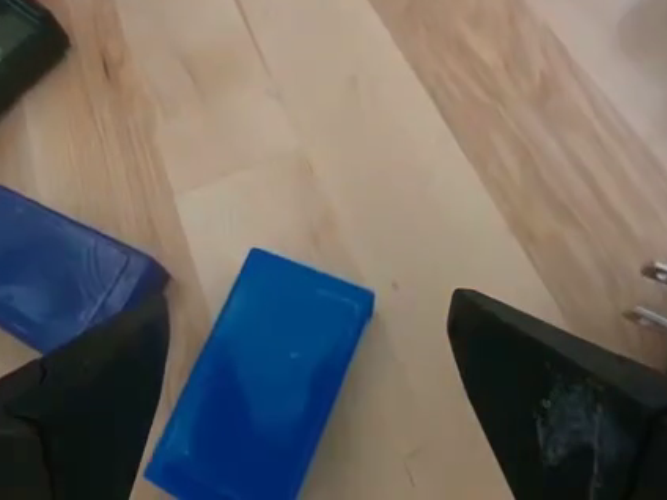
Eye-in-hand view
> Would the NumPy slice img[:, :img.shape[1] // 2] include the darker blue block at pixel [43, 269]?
yes
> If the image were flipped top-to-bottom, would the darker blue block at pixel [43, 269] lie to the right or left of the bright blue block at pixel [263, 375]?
left
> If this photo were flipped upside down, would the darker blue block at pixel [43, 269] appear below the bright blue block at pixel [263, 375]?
yes
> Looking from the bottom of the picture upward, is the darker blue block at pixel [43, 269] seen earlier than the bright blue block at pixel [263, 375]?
no
